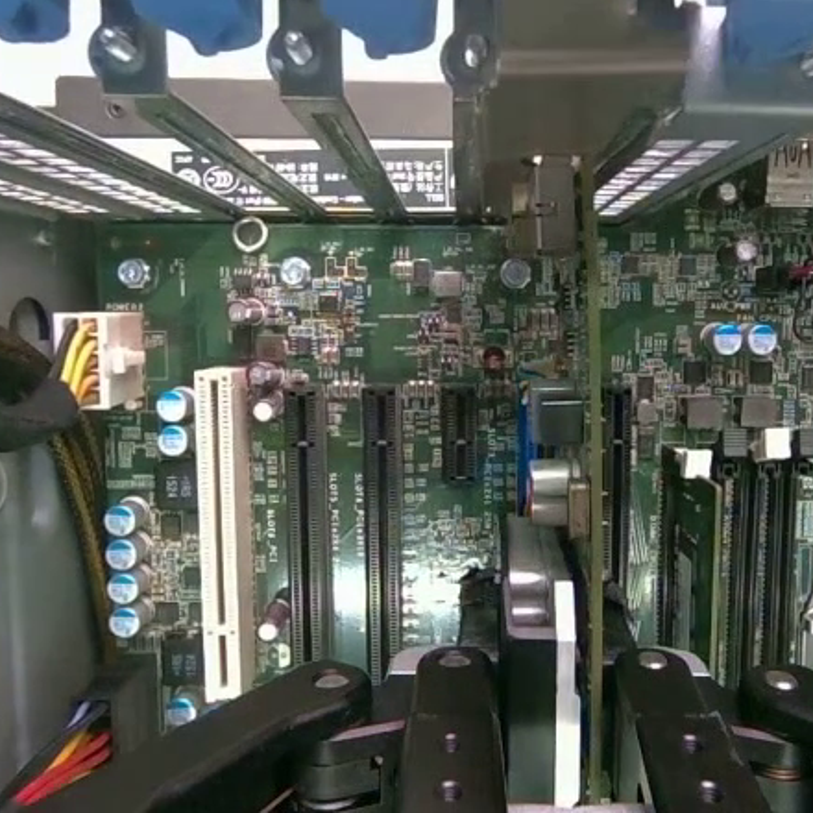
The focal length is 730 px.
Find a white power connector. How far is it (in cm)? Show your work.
Pixel: (121, 351)
Endpoints: (98, 313), (98, 409)
Apparent size = 409 - 313 = 96 px
True size ~ 2.3 cm
Distance = focal length * true size / apparent size = 730 * 2.3 / 96 = 17.5 cm
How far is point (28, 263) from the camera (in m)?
0.173
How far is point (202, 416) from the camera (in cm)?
18.1
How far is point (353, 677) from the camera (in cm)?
9.9
